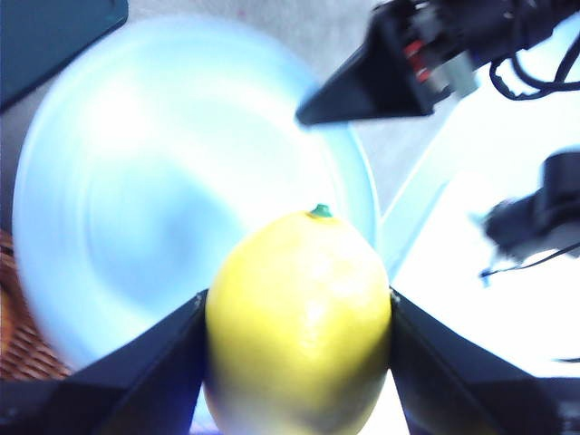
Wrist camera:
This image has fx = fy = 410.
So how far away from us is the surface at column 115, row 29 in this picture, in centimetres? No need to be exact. 38 cm
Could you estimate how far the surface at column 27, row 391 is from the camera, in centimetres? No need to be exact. 6 cm
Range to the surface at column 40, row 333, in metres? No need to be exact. 0.27 m
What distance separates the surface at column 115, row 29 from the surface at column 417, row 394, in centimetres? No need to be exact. 40 cm
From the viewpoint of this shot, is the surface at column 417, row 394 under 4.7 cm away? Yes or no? no
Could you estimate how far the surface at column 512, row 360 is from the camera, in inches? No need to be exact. 17 in
